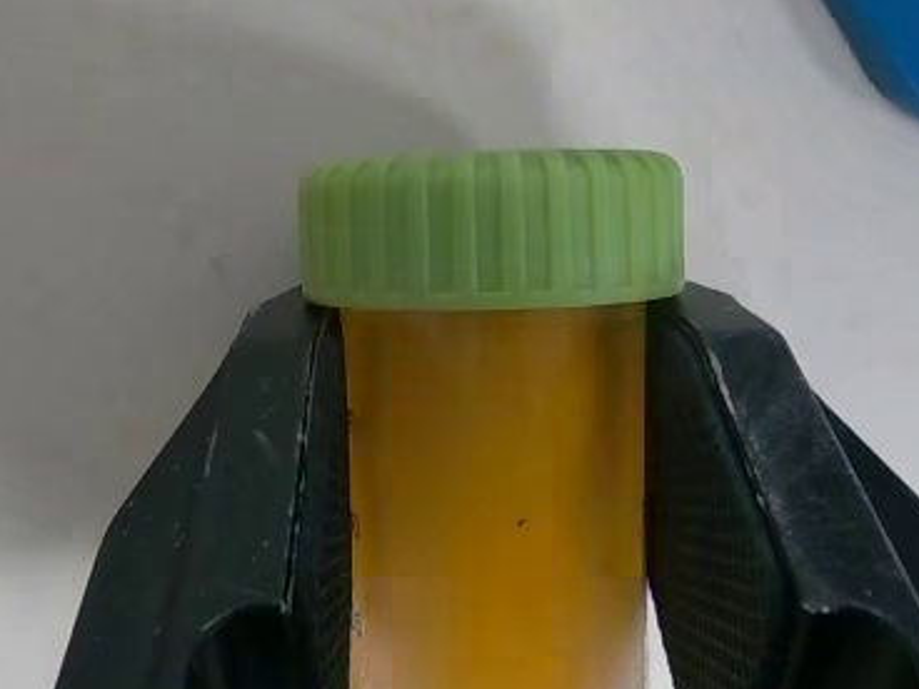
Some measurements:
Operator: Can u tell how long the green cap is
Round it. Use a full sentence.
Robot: The actual length of the green cap is close to 3 cm.
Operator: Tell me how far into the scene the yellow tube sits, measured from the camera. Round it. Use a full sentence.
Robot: The z-distance from the camera to the yellow tube is 8 cm.
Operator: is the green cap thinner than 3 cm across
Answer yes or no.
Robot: yes
